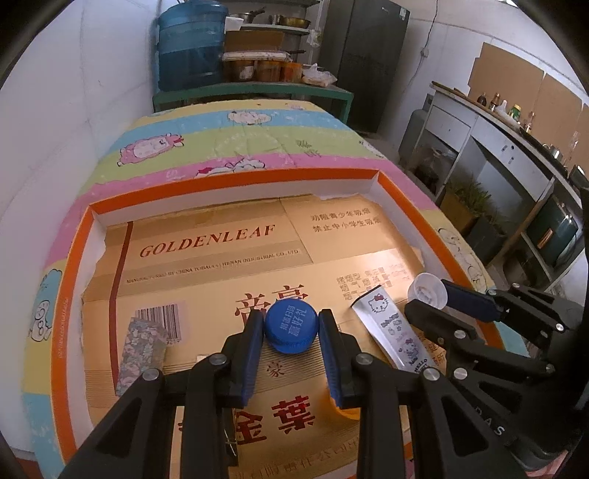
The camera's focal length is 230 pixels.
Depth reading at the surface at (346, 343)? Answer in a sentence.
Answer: It's about 0.09 m away.
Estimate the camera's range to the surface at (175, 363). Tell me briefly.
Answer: Somewhere near 0.11 m.
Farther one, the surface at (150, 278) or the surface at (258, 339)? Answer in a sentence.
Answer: The surface at (150, 278) is the farther one.
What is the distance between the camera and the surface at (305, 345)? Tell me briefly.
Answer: Somewhere near 0.12 m.
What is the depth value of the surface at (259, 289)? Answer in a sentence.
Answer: The depth is 0.15 m.
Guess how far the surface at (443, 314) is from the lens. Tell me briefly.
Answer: 0.11 m from the camera.
